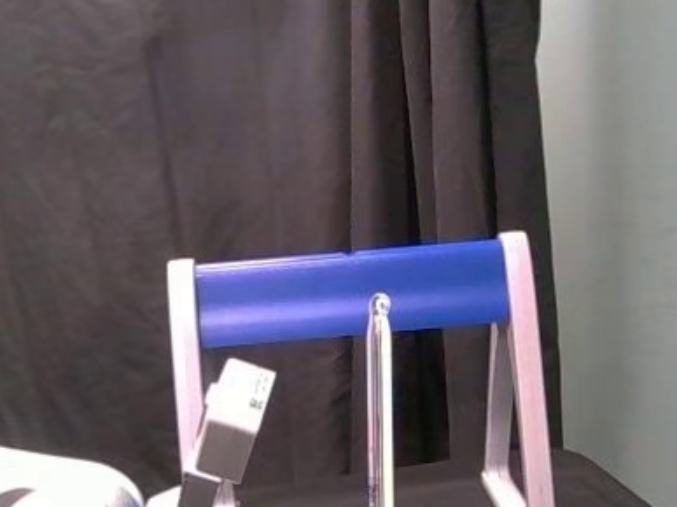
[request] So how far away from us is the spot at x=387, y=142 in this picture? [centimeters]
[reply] 108.2
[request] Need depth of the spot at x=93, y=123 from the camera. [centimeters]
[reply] 129.0
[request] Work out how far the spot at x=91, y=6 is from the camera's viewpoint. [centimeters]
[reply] 126.4
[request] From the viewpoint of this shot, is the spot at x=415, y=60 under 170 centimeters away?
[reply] Yes.
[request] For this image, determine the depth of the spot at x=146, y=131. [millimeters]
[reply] 1274
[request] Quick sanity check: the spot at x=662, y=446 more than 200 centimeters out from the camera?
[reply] No.
